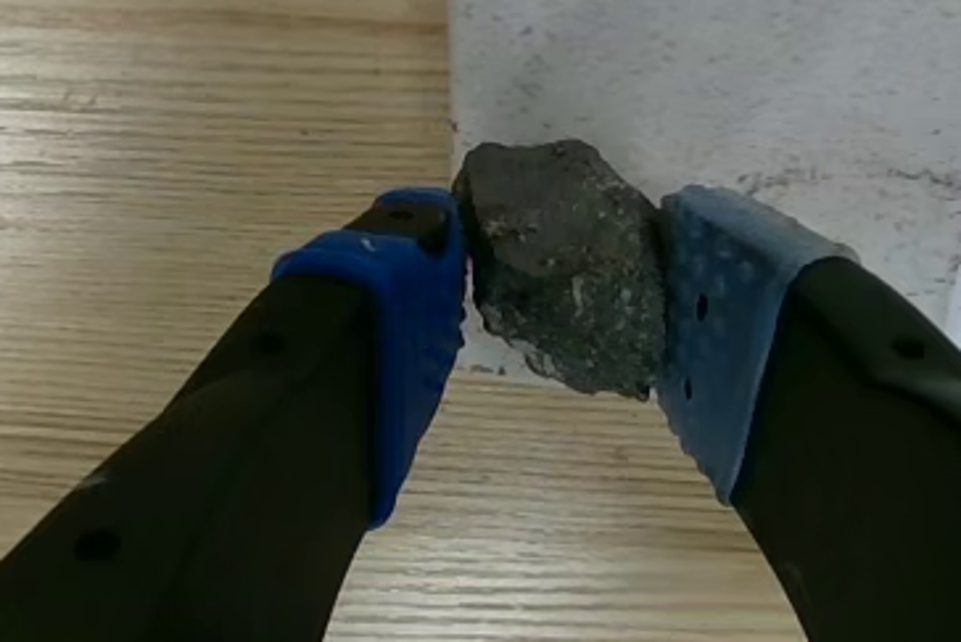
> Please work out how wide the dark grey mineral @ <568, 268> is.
2.2 centimetres
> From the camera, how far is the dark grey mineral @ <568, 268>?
11.9 centimetres
